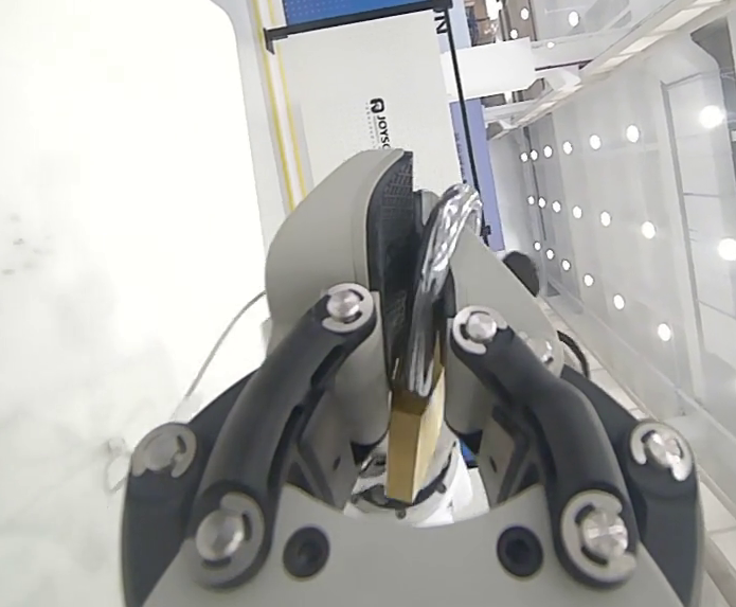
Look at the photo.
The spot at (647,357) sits 778cm from the camera.
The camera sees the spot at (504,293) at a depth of 12cm.
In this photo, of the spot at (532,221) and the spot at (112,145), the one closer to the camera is the spot at (112,145).
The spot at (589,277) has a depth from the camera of 833cm.
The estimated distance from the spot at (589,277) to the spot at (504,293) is 902cm.
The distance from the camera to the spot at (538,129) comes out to 786cm.
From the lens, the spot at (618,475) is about 7cm away.
